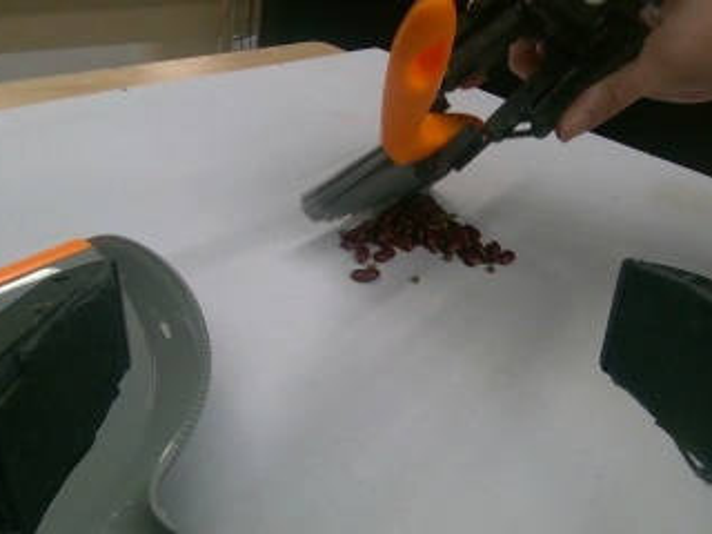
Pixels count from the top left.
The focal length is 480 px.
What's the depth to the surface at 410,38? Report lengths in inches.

I'd say 8.2 in.

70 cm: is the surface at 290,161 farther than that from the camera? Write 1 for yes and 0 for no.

0

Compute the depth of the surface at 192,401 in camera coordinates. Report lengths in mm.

Estimated at 153 mm.

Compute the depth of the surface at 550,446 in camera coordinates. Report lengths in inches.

It's 8.4 in away.

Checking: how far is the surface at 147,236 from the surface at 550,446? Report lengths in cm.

It comes to 22.6 cm.

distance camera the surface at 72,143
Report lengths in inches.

Depth: 12.7 in.

